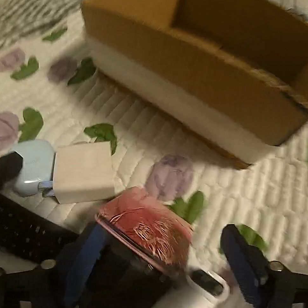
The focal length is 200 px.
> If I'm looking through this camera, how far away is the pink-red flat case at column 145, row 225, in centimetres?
12.6
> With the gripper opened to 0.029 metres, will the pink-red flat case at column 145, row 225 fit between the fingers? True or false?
False
